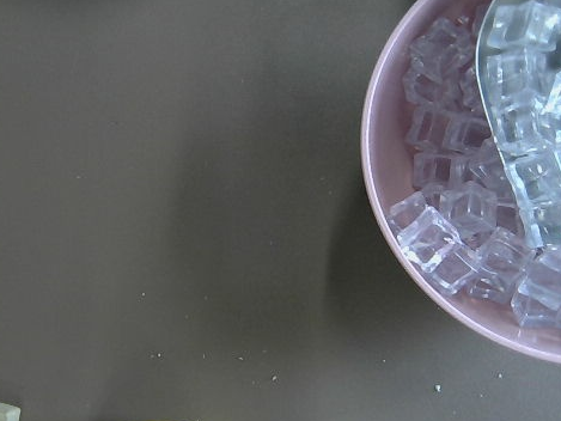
Depth of the spot at pixel (36, 184) from the viewer? Round it. 37 centimeters
what depth is the spot at pixel (61, 376) at
Round it. 35 centimeters
Estimate the camera's range to the spot at pixel (298, 412). Round it. 34 centimeters
How much distance separates the camera from the spot at pixel (498, 368)? Round it. 34 centimeters
How far into the scene is the spot at pixel (142, 115), counting from the camera? Round it. 37 centimeters
What's the distance from my viewpoint to the spot at pixel (164, 129)? Round it. 37 centimeters
What's the distance from my viewpoint to the spot at pixel (186, 264)? Round it. 36 centimeters
